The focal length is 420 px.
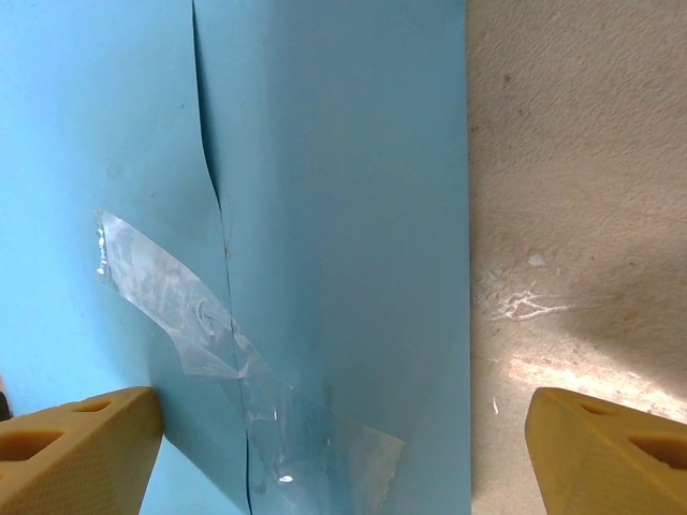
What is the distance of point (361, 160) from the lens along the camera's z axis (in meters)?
0.109

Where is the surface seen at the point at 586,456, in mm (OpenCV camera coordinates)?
(43, 35, 73)

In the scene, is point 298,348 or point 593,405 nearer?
point 593,405

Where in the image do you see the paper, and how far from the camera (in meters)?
[344,161], 0.110 meters

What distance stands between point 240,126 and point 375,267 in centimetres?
5.3

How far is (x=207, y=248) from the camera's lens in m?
0.119

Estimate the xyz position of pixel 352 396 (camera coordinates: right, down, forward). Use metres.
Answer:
(0.003, 0.042, 0.124)

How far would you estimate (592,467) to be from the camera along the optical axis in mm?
71

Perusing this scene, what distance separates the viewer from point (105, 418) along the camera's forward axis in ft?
0.249

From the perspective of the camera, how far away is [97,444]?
0.238 feet

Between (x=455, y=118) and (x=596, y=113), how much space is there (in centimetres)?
3.0

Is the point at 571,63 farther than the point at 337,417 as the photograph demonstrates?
No

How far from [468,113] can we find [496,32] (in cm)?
1.9

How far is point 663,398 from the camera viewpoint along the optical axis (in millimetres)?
99

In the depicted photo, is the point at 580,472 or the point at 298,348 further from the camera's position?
the point at 298,348

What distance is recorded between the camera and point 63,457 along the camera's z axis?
67 millimetres

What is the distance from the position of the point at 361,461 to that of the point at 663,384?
0.082 m

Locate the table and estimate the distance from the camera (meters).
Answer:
(580, 215), 0.099 meters

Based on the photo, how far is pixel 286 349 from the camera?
0.121 metres
